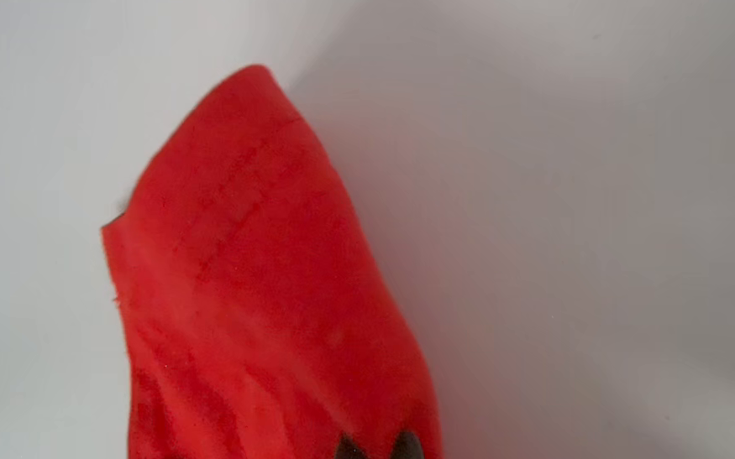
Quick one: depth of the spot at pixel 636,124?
10.8 centimetres.
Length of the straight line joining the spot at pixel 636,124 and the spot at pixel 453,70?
3.9 centimetres.
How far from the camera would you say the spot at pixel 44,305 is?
19.4 centimetres.
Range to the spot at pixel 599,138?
11.1 centimetres.
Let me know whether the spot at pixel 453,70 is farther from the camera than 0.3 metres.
No.
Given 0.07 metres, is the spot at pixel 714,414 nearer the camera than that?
No.
